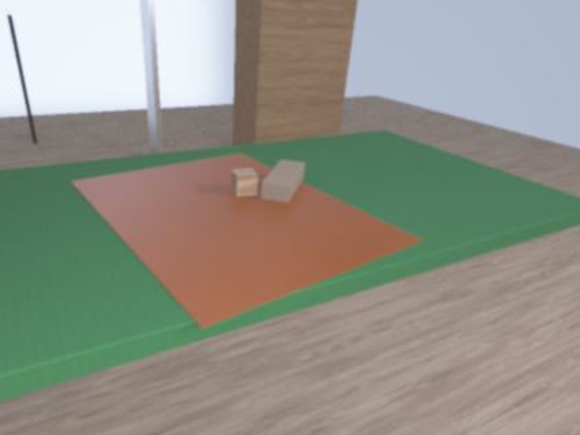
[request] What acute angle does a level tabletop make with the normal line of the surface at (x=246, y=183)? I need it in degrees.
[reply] 1 degree
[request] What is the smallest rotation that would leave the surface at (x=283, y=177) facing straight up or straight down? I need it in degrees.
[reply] 1 degree
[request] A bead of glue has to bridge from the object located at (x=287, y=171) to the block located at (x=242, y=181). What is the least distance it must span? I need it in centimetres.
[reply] 1 centimeter
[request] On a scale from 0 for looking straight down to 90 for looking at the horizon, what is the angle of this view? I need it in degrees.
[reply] 65 degrees
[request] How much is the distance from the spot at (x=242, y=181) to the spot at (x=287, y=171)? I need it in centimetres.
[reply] 8 centimeters
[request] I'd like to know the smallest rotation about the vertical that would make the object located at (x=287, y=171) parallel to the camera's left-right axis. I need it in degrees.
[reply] 77 degrees
